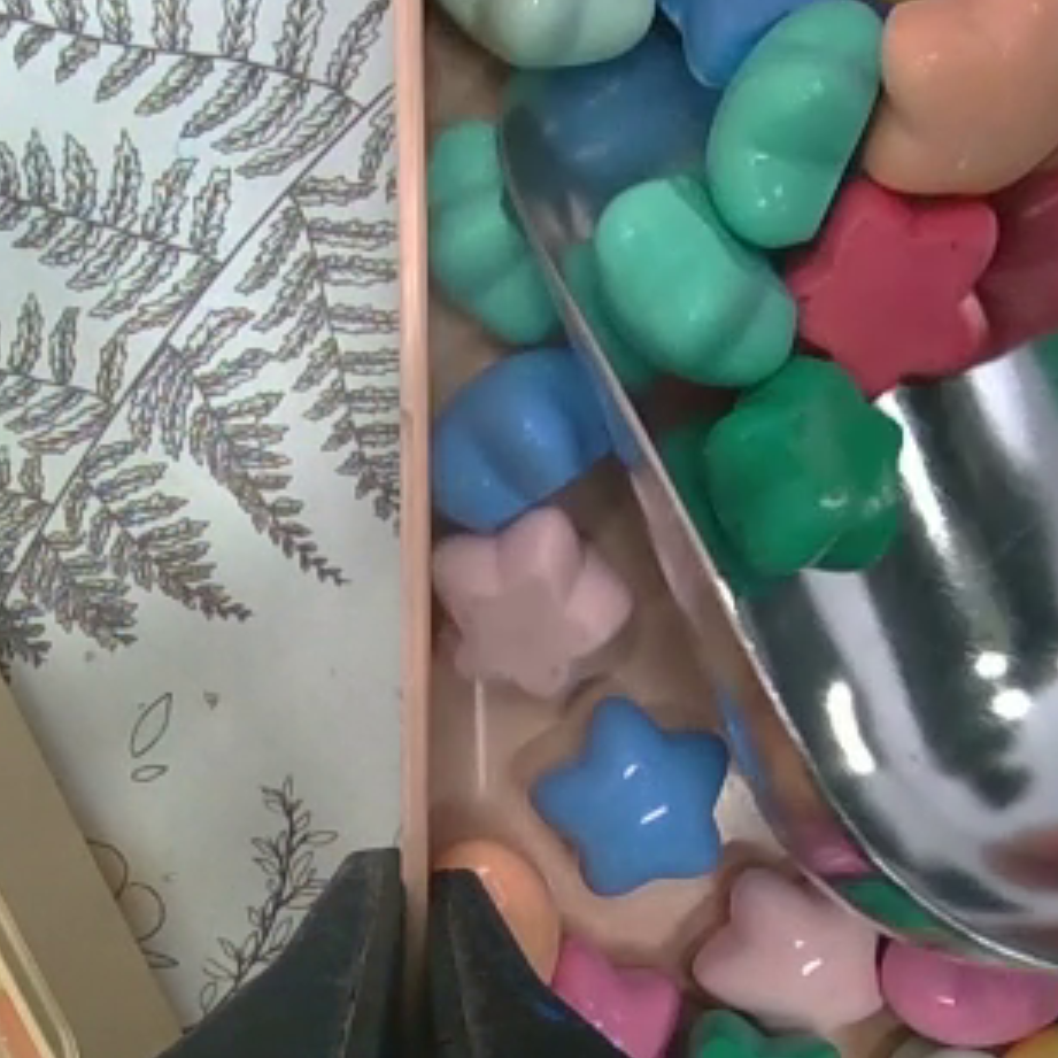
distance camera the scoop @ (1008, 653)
13.9 cm
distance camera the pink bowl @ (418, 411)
13.2 cm
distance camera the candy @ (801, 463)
13.5 cm
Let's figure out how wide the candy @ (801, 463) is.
2.0 cm
